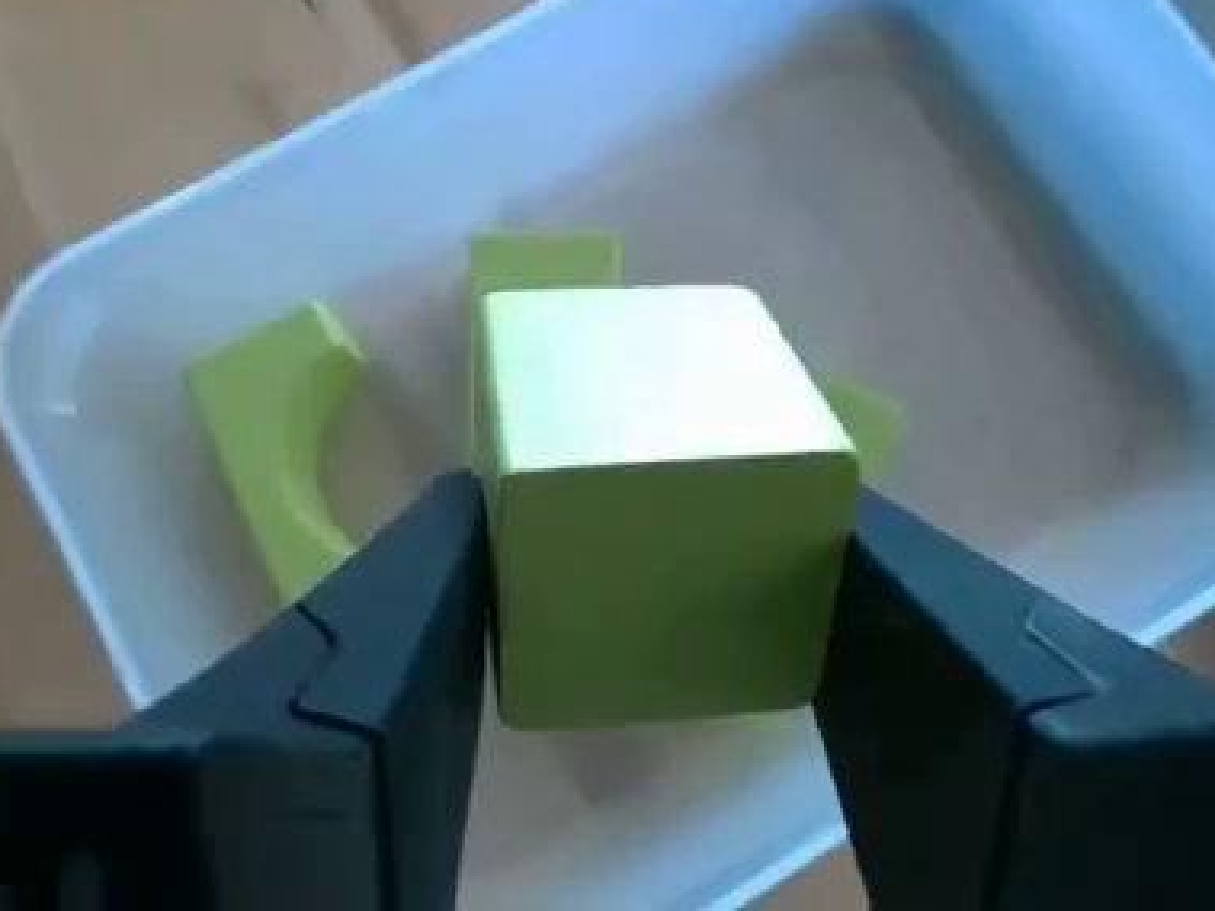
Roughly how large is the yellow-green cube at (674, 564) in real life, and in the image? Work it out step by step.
Physical size ≈ 4.1 cm
Opposite edges: (655, 291), (686, 717)
Apparent size = √((686 - 655)² + (717 - 291)²) = 427 px
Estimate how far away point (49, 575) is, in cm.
21.4
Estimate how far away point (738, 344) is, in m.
0.097
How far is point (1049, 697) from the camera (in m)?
0.061
